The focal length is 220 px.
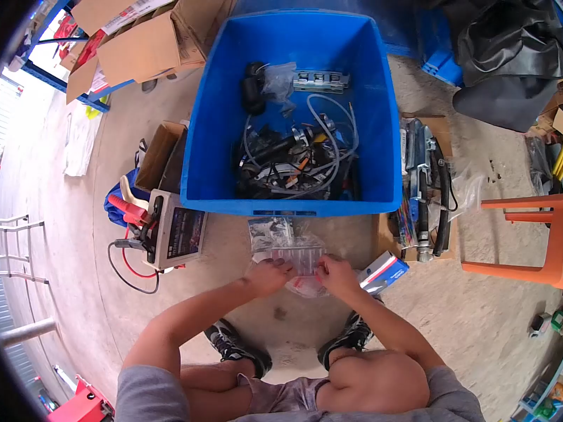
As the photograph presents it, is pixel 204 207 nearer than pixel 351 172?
Yes

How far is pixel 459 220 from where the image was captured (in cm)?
61.9

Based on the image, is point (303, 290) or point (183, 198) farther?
point (303, 290)

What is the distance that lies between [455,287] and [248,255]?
2.586ft

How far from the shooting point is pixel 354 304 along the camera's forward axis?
45.4cm

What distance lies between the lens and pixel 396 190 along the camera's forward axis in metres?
0.346

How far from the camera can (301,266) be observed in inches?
24.39

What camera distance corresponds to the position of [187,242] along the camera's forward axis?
0.602 meters

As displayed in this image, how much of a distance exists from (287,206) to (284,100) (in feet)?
1.513

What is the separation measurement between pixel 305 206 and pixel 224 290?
0.797 feet

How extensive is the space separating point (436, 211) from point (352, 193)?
0.292 metres

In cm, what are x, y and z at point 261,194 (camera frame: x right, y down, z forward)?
(-5.8, -4.6, 61.9)

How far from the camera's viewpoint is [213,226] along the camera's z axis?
699 millimetres

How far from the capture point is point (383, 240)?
0.588 m

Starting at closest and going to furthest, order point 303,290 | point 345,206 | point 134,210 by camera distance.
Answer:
1. point 345,206
2. point 134,210
3. point 303,290

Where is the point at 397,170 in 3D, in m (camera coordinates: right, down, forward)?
(0.208, -0.074, 0.347)

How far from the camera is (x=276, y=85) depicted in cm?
66.1

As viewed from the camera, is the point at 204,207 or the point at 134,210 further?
the point at 134,210

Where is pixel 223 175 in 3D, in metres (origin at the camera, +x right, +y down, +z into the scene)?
(-0.151, -0.092, 0.548)

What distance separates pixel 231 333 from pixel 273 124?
2.322 feet

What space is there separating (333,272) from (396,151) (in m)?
0.323

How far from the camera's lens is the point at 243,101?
0.644 m

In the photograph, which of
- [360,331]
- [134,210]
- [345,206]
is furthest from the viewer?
[360,331]
